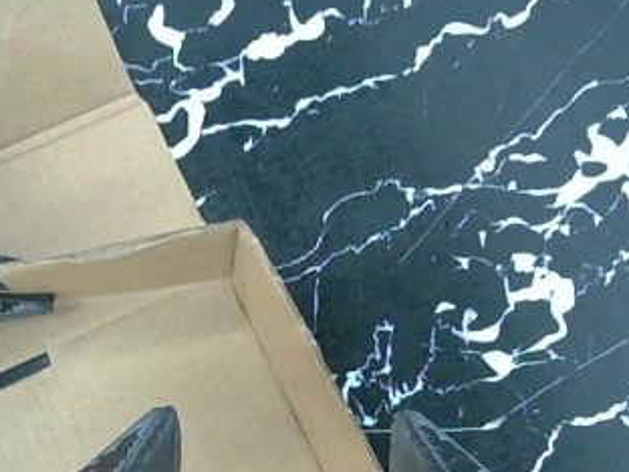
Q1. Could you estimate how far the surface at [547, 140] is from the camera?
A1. 0.270 m

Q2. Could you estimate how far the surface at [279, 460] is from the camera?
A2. 0.230 m

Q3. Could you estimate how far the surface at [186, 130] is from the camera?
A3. 0.258 m

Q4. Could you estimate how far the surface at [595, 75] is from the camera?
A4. 0.279 m

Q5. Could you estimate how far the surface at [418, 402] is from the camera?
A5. 0.240 m

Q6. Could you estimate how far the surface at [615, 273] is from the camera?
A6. 0.259 m

